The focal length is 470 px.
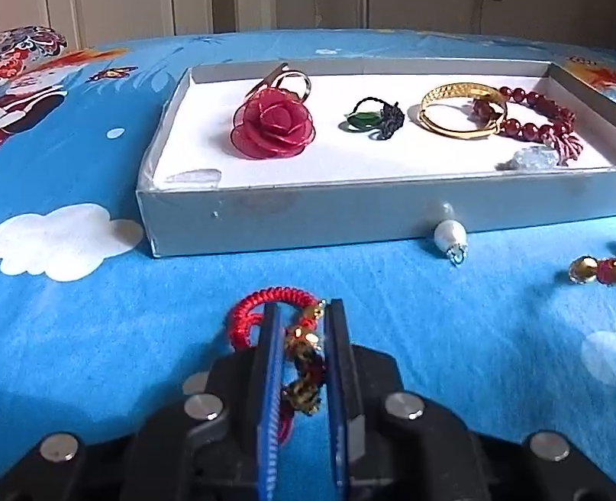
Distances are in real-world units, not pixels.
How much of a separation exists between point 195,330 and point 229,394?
0.077 meters

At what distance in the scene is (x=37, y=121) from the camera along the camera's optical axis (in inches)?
12.57

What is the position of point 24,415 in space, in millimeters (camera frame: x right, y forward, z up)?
(-94, 130, -58)

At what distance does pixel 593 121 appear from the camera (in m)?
0.286

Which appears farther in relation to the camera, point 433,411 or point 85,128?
point 85,128

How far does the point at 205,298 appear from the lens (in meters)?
0.177

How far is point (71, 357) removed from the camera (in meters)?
0.152

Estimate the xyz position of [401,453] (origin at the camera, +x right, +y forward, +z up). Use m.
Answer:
(0.016, 0.076, -0.035)

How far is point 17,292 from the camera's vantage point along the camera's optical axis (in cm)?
17.5

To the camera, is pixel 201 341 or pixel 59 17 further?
pixel 59 17

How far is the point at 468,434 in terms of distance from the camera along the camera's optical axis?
0.074 meters

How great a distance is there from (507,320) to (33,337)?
0.180m

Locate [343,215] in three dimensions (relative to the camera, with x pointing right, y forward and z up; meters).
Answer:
(0.014, 0.190, 0.014)

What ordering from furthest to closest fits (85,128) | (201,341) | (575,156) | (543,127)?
1. (85,128)
2. (543,127)
3. (575,156)
4. (201,341)

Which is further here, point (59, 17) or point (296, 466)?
point (59, 17)

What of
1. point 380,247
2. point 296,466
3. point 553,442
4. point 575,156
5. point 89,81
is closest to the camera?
point 553,442

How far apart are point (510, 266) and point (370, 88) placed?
182mm

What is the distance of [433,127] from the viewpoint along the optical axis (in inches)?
11.10

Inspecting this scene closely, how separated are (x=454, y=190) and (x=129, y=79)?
12.57 inches

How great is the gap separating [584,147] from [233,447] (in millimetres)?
293

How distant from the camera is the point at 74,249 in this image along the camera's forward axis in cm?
19.9

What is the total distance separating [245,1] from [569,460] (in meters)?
0.862

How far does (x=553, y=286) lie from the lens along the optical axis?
177mm
